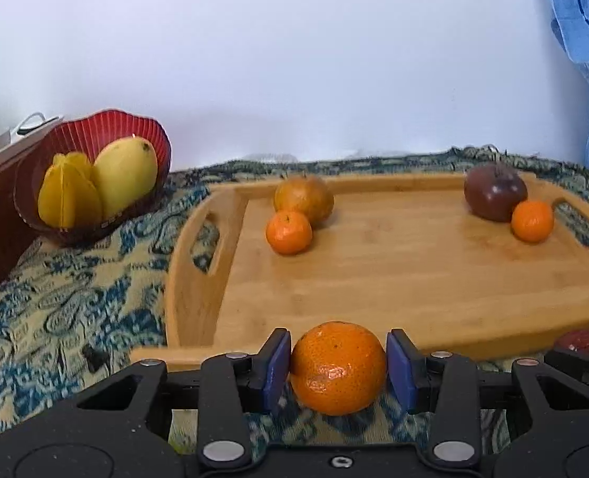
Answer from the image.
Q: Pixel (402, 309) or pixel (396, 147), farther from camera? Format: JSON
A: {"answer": "pixel (396, 147)"}
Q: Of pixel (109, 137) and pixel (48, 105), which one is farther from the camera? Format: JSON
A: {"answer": "pixel (48, 105)"}
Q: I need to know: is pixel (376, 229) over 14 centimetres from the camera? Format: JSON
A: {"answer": true}
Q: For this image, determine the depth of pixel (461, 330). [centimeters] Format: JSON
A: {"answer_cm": 20.1}
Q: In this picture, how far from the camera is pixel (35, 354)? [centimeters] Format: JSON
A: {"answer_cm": 24.9}
